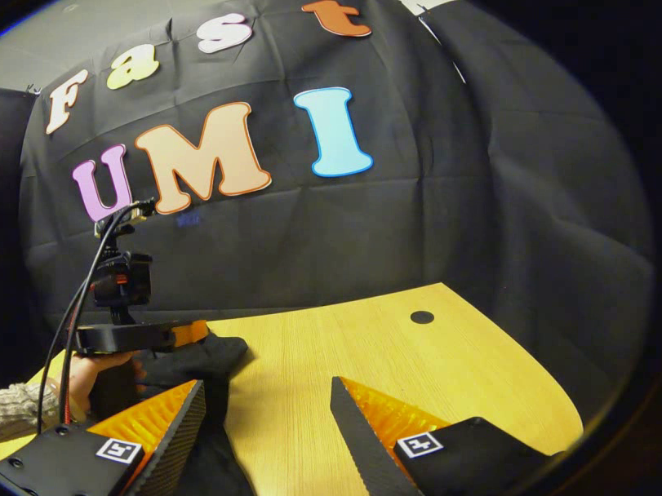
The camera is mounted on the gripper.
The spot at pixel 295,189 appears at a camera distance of 706 mm.
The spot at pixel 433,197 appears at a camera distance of 743 mm.
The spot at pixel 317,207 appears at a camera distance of 722 mm.
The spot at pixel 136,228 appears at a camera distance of 677 mm.
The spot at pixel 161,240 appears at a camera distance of 694 mm.
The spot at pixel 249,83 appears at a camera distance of 622 mm.
